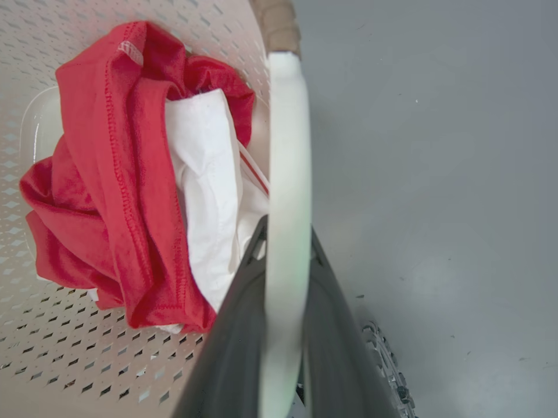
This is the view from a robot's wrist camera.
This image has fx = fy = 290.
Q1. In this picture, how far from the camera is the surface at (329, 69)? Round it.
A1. 24cm

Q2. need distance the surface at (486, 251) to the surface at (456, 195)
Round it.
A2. 5cm

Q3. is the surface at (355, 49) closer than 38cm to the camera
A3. yes

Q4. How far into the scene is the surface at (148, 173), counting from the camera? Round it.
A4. 17cm

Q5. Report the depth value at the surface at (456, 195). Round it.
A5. 23cm

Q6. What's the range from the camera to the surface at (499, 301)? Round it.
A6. 22cm

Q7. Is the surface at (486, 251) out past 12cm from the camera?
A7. yes

